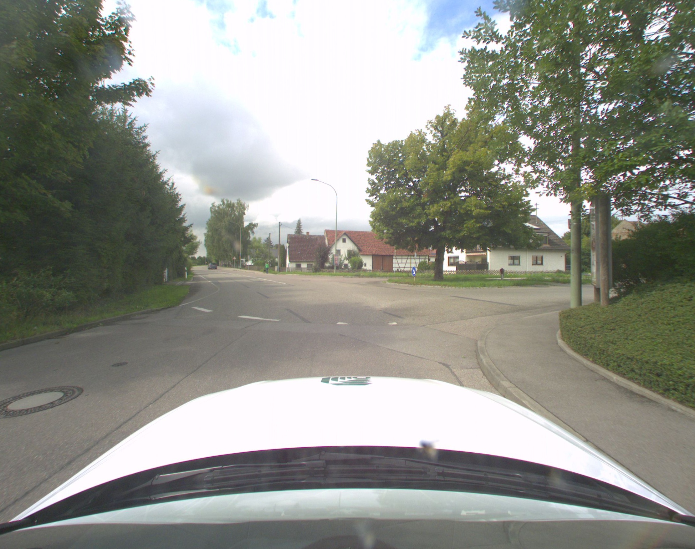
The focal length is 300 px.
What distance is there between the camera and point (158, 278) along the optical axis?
19.8 m

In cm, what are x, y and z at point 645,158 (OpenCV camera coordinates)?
(322, -124, 330)

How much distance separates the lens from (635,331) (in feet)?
11.9

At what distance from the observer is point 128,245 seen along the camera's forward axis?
424 inches

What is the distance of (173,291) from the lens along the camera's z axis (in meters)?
16.8

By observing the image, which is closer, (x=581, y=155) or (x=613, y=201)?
(x=581, y=155)

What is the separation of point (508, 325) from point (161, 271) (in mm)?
20938

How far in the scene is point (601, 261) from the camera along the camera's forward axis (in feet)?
18.4

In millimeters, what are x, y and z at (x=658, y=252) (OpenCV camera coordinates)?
(4190, -297, 4162)

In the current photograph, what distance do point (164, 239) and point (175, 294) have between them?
270 centimetres

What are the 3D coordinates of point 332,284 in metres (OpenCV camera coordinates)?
(-1.04, 0.64, 20.28)

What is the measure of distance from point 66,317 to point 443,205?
1690 centimetres

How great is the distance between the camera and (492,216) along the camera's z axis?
61.6 ft

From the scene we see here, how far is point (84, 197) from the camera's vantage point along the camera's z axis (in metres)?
8.43

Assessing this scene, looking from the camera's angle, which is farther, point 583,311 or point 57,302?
point 57,302

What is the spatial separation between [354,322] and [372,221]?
1385 cm

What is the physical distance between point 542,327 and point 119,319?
10.5 metres

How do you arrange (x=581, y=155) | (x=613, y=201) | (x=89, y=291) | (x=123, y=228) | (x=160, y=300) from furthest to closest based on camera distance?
(x=160, y=300) > (x=123, y=228) > (x=89, y=291) > (x=613, y=201) > (x=581, y=155)

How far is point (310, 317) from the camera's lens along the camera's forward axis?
8.28m

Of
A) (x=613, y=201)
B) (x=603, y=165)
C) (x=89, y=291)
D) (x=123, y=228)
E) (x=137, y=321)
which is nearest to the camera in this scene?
(x=603, y=165)

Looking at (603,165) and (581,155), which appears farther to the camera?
(581,155)

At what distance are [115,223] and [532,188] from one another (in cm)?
1135

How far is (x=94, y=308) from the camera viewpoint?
29.5 feet
